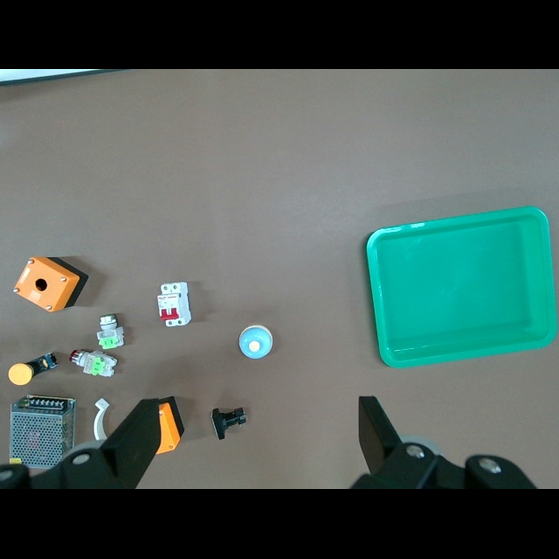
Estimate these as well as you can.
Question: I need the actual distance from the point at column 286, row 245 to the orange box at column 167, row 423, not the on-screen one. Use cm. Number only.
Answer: 39.6

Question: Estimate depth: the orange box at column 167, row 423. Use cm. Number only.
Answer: 61.4

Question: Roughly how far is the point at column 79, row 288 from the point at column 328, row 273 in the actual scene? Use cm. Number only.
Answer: 47.9

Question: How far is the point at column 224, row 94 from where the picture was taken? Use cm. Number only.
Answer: 62.5

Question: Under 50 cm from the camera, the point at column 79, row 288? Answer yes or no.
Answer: no

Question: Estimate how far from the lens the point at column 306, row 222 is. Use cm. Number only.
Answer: 64.3

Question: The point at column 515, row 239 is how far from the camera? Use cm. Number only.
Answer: 64.0

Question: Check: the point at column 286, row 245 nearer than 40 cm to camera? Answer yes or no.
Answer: no

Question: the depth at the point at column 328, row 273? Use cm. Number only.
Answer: 65.1

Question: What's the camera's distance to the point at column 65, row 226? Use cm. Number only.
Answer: 64.8

